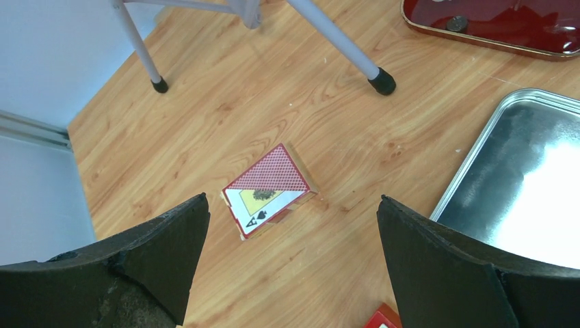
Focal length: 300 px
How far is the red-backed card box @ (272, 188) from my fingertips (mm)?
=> Distance is 164mm.
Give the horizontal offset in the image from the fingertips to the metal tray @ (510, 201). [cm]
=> Something like 17.4cm to the right.
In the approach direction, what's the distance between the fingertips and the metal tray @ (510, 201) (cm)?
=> 4.7cm from the fingertips.
